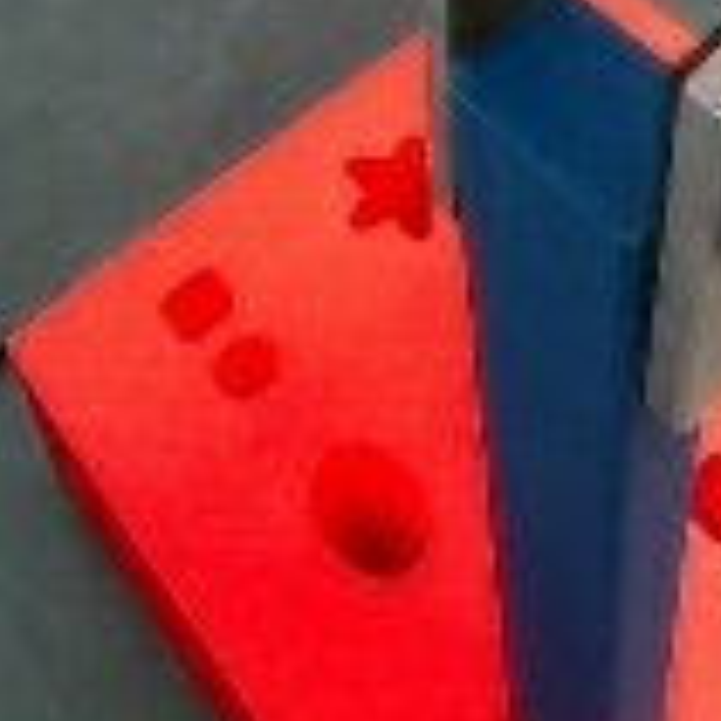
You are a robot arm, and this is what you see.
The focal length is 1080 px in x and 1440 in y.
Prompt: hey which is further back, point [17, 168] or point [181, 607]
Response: The more distant is point [17, 168].

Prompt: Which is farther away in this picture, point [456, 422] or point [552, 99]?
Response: Point [456, 422] is deeper.

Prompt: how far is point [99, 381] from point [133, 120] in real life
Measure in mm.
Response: Looks like 114 millimetres.

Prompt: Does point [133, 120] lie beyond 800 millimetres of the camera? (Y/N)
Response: N

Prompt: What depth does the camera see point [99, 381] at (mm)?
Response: It's roughly 319 millimetres from the lens.

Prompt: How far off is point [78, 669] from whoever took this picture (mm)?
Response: Around 330 millimetres.

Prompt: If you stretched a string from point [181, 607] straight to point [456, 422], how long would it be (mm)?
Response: Straight line: 81 millimetres.

